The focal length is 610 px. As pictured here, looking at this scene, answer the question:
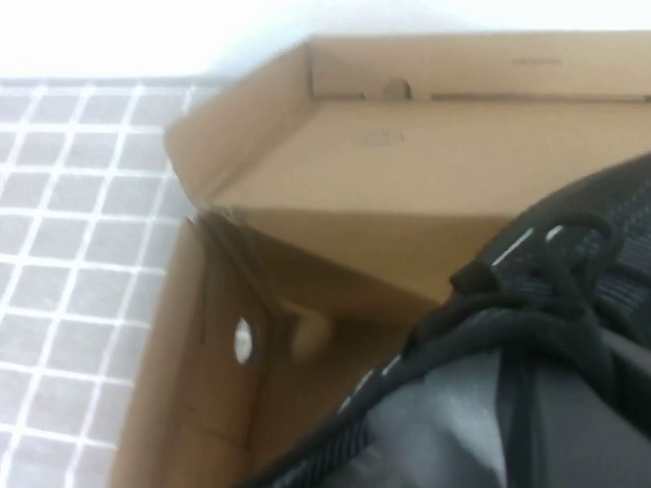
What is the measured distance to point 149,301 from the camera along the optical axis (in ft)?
1.405

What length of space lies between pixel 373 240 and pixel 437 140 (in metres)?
0.081

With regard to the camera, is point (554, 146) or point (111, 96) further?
point (111, 96)

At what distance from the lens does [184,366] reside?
26.9 cm

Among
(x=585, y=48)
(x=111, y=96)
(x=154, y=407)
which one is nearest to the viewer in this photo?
(x=154, y=407)

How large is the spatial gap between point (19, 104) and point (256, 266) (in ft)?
1.190

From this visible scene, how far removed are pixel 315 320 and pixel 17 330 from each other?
223mm

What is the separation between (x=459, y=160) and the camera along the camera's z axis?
0.301m

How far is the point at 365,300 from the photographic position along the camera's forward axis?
34.4 cm

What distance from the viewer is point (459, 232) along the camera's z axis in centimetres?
26.3

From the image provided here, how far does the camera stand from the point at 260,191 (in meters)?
0.290

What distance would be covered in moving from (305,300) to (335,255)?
0.068 m

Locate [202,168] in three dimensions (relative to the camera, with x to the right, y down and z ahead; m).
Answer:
(-0.055, -0.040, 0.295)

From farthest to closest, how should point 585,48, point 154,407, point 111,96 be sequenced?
point 111,96 → point 585,48 → point 154,407

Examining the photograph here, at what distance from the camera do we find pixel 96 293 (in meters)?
0.443

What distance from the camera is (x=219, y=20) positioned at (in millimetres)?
457

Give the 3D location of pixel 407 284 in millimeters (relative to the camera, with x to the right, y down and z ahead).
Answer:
(46, 17, 312)

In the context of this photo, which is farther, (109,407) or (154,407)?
(109,407)

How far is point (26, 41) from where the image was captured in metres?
0.539

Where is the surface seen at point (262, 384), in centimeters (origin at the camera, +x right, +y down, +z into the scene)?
(-3.3, 8.2, 37.5)

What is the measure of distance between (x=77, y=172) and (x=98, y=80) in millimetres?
98

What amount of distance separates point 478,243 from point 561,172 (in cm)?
5.5

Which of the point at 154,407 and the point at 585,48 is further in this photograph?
the point at 585,48
